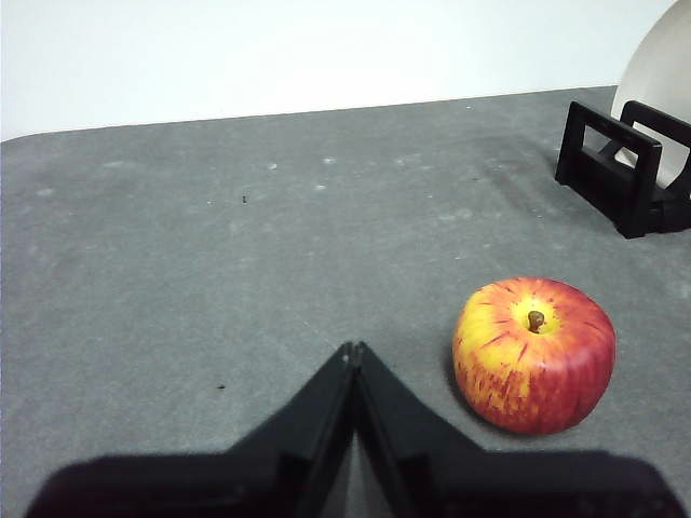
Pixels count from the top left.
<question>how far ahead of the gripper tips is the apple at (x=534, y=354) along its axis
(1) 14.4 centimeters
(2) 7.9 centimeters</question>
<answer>2</answer>
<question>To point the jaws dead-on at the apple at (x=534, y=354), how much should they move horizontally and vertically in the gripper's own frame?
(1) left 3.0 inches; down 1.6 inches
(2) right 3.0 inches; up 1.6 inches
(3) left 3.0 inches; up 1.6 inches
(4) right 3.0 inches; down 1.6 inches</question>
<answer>4</answer>
